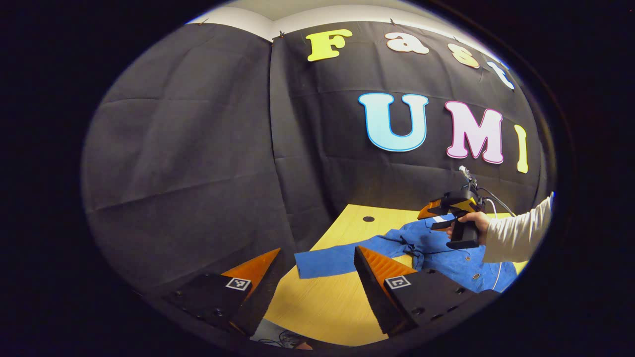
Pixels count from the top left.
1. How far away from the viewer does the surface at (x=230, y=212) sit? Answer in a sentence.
The surface at (x=230, y=212) appears at a camera distance of 60.0 centimeters.
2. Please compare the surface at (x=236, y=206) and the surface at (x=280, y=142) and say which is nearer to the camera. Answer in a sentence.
Of the surface at (x=280, y=142) and the surface at (x=236, y=206), the one nearer the lens is the surface at (x=236, y=206).
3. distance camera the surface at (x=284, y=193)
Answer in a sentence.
The distance from the camera to the surface at (x=284, y=193) is 86.1 centimeters.
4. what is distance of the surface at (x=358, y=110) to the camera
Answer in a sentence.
Seen from the camera, the surface at (x=358, y=110) lies at a depth of 65.7 centimeters.
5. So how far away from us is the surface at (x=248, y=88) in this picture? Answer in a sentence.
The surface at (x=248, y=88) lies at roughly 59.7 centimeters from the camera.
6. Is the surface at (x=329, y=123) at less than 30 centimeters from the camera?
No
